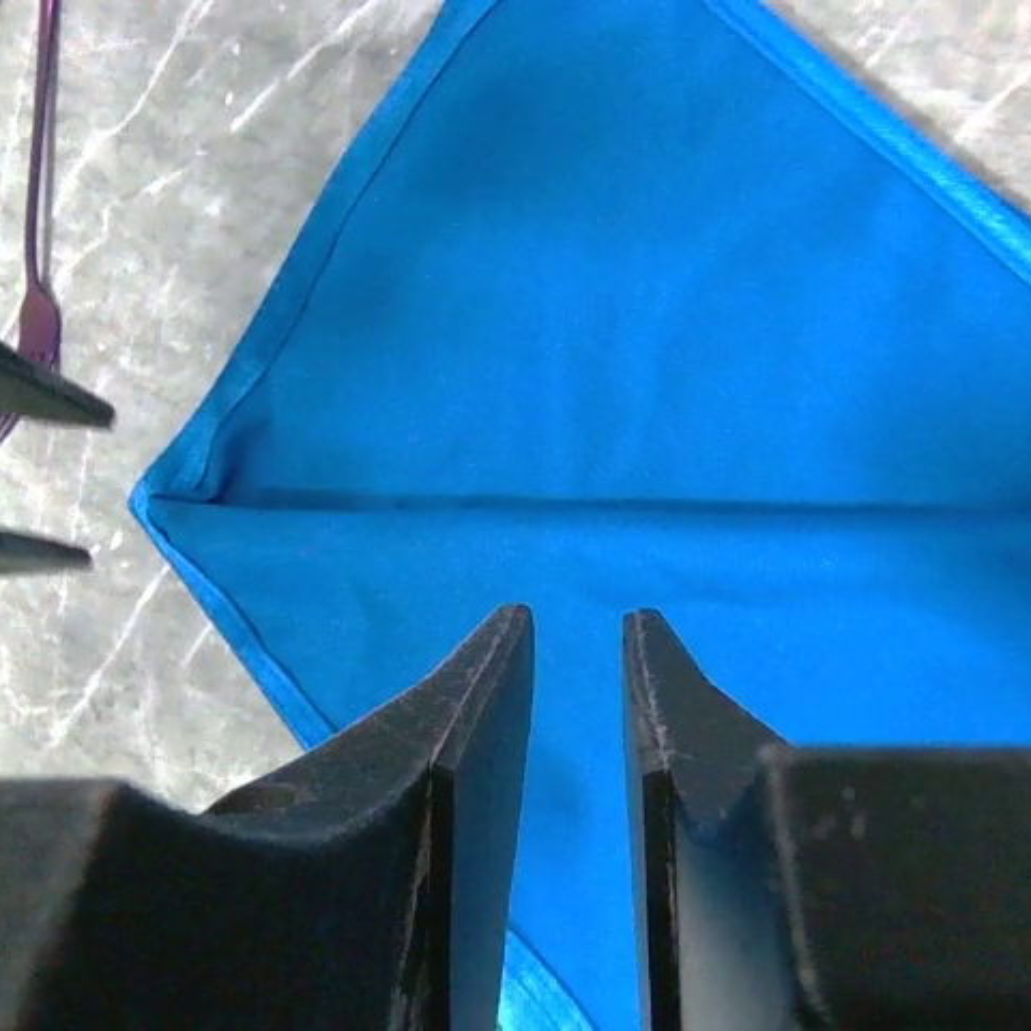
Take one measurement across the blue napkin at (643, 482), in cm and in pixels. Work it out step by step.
Real size ≈ 24.3 cm
Endpoints: (299, 732), (1019, 211)
Size in pixels = √((1019 - 299)² + (732 - 211)²) = 889 px
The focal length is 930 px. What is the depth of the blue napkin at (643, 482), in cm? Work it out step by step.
Distance = focal length · real size / size in pixels = 930 · 24.3 / 889 = 25.4 cm
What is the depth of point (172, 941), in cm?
3.9
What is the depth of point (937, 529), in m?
0.21
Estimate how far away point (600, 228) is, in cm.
24.6
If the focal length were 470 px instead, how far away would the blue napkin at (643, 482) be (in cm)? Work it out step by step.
Distance = focal length · real size / size in pixels = 470 · 24.3 / 889 = 12.8 cm
